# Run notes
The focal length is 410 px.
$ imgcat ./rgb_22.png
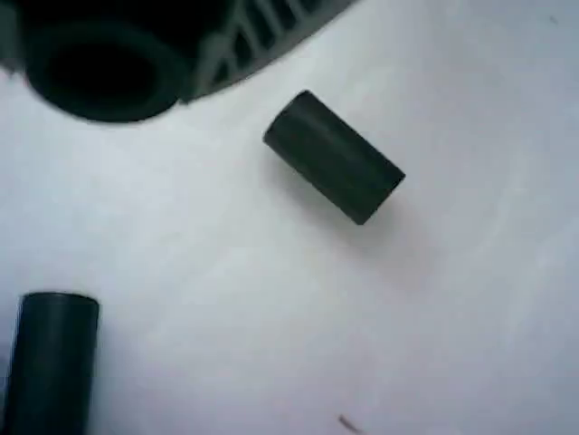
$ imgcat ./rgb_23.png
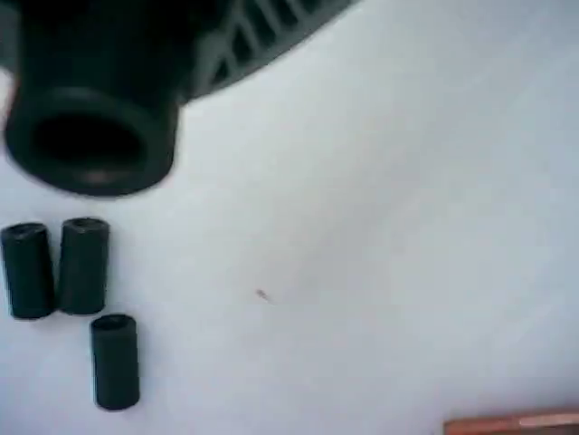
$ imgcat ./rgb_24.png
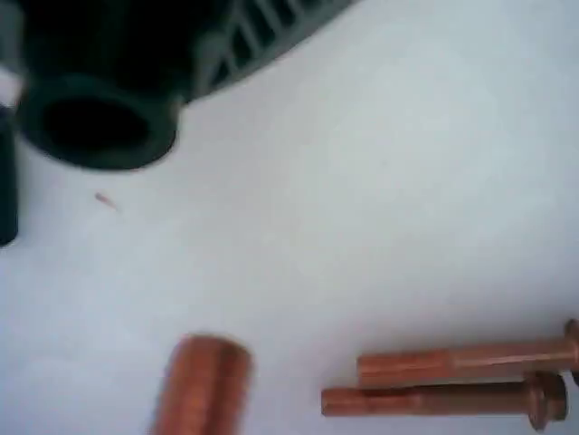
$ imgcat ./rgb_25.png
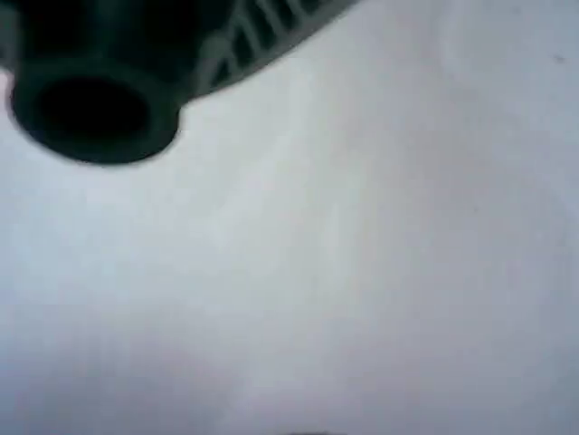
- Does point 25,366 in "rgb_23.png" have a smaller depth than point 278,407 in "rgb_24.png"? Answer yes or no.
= no
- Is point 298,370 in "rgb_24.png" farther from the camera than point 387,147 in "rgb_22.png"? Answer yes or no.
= no
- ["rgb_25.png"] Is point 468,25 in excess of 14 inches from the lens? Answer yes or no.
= no
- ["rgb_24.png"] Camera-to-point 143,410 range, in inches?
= 7.9
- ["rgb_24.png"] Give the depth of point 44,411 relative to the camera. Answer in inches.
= 7.8
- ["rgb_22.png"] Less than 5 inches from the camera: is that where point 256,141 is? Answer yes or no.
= no
